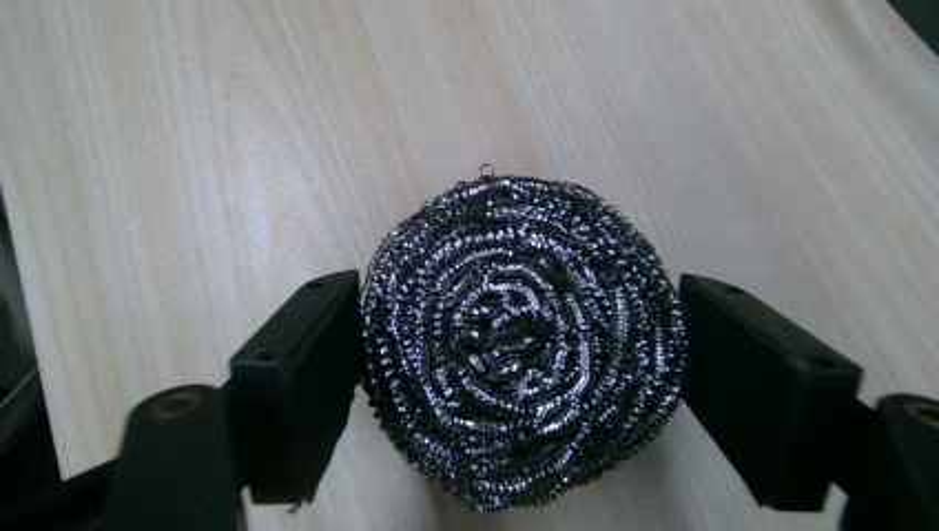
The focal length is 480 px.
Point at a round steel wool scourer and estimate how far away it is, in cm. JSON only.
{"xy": [525, 339], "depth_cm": 7.9}
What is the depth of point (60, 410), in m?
0.116
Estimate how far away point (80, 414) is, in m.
0.116
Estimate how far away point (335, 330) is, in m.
0.077
